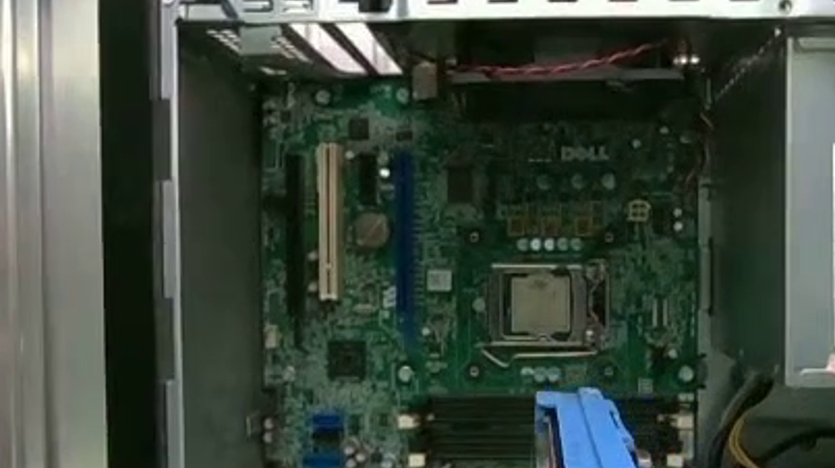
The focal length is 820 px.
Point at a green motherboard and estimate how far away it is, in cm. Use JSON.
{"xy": [481, 245], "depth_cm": 46.0}
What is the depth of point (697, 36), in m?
0.323
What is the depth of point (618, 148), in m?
0.456
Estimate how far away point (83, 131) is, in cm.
48.1
